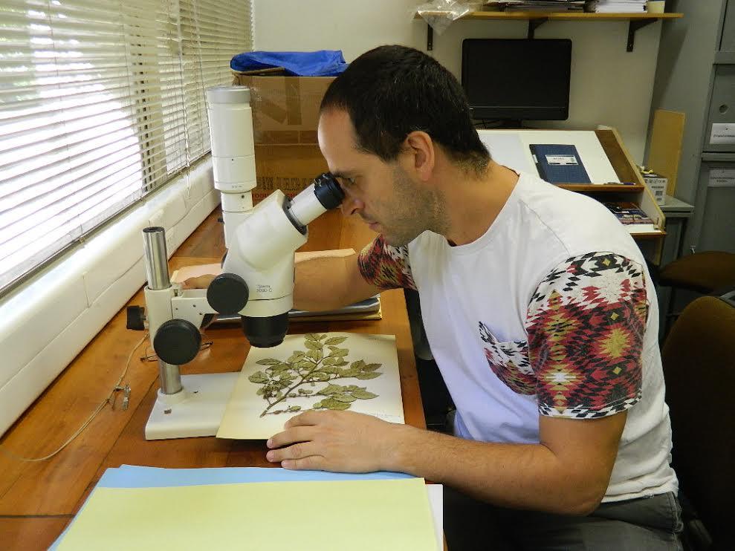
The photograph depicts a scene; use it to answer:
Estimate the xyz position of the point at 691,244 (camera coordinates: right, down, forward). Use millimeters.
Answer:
(1539, -146, 2934)

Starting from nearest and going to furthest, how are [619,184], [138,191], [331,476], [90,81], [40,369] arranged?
[331,476], [40,369], [90,81], [138,191], [619,184]

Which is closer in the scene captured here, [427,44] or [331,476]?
[331,476]

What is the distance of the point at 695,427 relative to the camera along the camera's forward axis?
104cm

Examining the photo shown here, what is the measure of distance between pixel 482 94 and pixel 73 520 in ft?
8.61

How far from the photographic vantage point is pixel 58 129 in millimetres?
1247

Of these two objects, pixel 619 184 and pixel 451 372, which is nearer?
pixel 451 372

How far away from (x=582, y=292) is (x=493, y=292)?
17cm

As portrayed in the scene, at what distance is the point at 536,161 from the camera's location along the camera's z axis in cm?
271

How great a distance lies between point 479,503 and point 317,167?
136 centimetres

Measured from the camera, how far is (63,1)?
1.27 meters

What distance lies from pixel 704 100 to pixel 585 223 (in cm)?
228

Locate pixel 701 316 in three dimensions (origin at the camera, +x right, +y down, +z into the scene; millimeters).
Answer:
(575, 71, 1064)

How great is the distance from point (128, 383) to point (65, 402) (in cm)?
10

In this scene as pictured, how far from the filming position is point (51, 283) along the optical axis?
112cm

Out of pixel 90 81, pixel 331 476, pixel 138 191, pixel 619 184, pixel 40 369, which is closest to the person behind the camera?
pixel 331 476

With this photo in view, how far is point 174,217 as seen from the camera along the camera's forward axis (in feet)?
5.81

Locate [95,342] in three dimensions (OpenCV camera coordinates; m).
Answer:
(-0.54, 0.13, 1.22)

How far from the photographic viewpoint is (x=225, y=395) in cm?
100

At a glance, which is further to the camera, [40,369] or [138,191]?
[138,191]

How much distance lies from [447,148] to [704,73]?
7.66ft

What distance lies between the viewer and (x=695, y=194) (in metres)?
2.84

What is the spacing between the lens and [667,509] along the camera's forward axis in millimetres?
978
